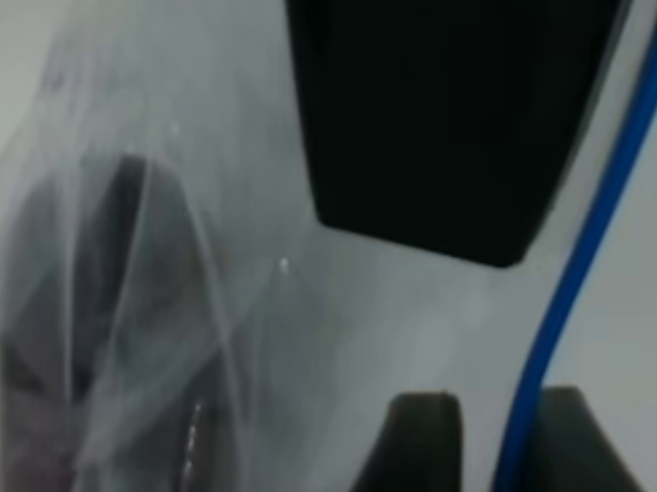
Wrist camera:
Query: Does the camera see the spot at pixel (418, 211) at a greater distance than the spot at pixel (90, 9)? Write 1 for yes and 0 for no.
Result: 0
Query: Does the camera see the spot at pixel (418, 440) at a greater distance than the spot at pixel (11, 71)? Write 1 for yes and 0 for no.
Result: 0
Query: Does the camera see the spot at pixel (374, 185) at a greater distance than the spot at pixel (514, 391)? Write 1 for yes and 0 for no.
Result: 0
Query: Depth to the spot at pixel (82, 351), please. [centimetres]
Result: 23.0 cm
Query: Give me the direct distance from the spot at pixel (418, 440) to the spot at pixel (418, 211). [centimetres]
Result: 2.1 cm
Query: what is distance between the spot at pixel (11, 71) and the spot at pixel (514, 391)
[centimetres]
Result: 13.6 cm
